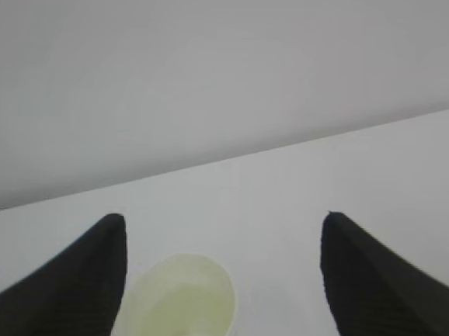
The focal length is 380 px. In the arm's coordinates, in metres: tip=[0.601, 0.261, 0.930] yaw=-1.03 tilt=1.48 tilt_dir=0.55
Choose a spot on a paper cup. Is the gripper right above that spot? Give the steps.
Paper cup: pixel (182, 297)
Where the gripper would land: below the picture
Error right in the picture ≈ -0.035 m
Error up in the picture ≈ 0.084 m
Picture right, in the arm's axes = (cos(yaw), sin(yaw)) = (cos(-1.03), sin(-1.03)) = (0.515, -0.857)
Picture up, in the arm's axes = (-sin(yaw), cos(yaw)) = (0.857, 0.515)
Move = error right × picture right + error up × picture up = -0.035 × (0.515, -0.857) + 0.084 × (0.857, 0.515) = (0.054, 0.073) m
Goal = tip + move = (0.601, 0.261) + (0.054, 0.073) = (0.655, 0.334) m
Length of the move = √(0.054² + 0.073²) = 0.091 m
Lined up (within 0.02 m)? 0.091 ≥ 0.02, so no
